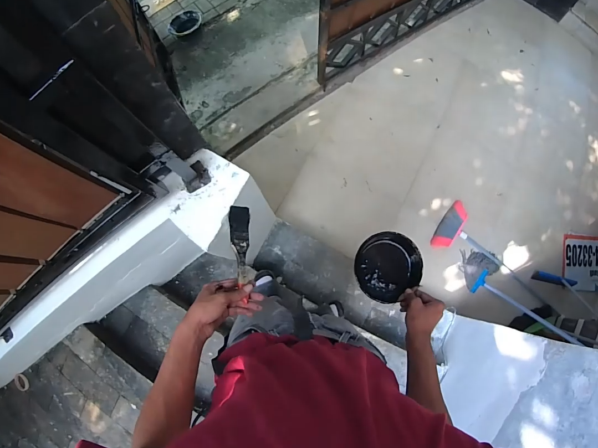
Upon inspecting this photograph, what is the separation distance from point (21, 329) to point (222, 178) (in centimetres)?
92.7

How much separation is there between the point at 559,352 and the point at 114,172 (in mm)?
1295

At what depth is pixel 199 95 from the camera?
2.086 meters

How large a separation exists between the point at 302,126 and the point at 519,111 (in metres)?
1.500

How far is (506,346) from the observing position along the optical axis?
1.042m

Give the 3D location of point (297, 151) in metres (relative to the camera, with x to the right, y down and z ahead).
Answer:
(-0.009, -0.405, 1.898)

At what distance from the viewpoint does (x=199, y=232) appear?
89.5cm

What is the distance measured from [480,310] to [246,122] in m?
1.754

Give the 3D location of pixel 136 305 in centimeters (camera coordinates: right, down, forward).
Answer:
(-69.0, 35.9, 131.4)

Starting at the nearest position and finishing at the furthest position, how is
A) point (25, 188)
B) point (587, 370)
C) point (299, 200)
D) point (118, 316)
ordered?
point (25, 188) → point (587, 370) → point (118, 316) → point (299, 200)

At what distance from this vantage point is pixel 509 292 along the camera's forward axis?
1716 millimetres

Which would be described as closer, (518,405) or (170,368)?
(170,368)

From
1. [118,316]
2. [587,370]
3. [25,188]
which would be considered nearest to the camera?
[25,188]

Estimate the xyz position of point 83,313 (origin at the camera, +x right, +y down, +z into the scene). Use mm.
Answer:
(-838, 370, 1113)

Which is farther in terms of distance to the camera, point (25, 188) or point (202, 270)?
point (202, 270)

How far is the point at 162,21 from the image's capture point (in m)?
2.308

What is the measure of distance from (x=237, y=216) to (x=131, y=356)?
95.8 cm

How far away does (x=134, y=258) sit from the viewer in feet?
3.352

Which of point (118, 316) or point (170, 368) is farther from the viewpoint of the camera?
point (118, 316)

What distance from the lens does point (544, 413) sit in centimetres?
69.1

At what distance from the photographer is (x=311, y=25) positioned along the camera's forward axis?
7.021ft

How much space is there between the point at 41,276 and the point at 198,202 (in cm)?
51.7

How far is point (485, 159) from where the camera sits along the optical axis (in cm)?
185.2
